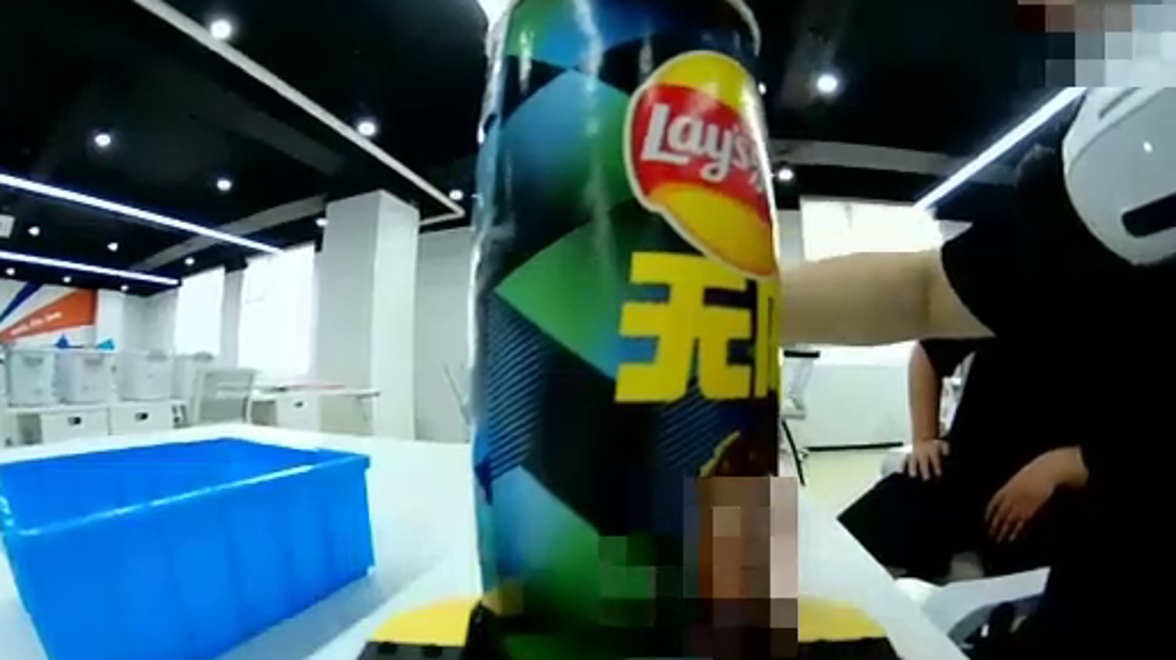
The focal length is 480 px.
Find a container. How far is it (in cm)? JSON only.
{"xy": [624, 241], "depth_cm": 7.2}
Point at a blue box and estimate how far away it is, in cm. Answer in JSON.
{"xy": [232, 516], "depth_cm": 14.9}
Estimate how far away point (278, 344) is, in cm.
471.7
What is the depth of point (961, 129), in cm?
317.8
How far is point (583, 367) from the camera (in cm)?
7.2
